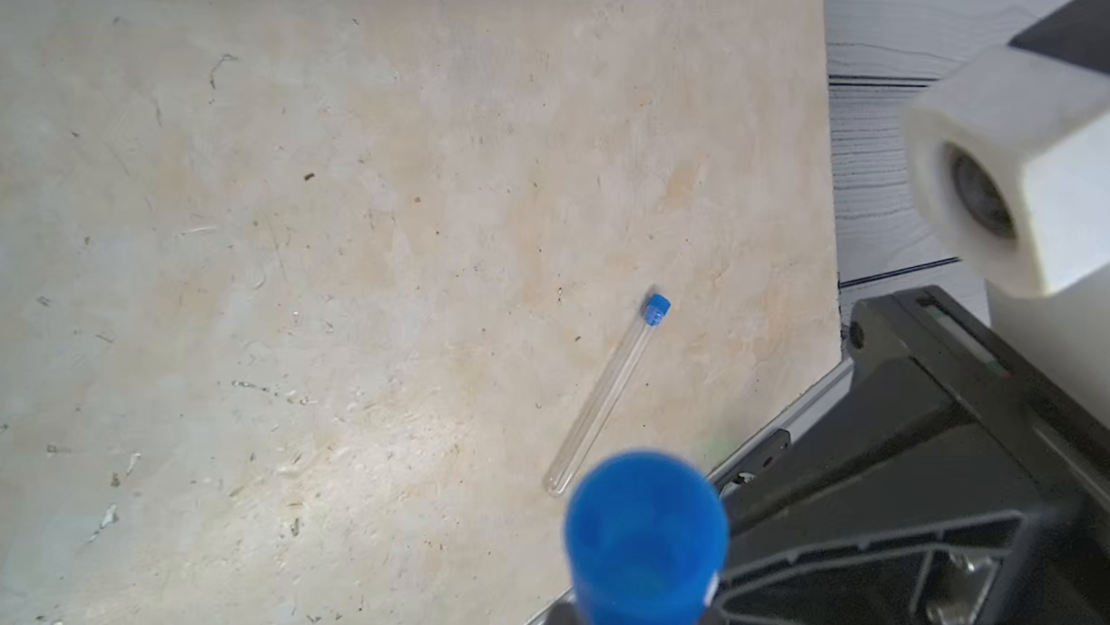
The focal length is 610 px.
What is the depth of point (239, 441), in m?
0.289
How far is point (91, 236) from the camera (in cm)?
24.4
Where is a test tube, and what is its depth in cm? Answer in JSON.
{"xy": [626, 356], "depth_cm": 46.9}
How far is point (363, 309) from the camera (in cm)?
32.4
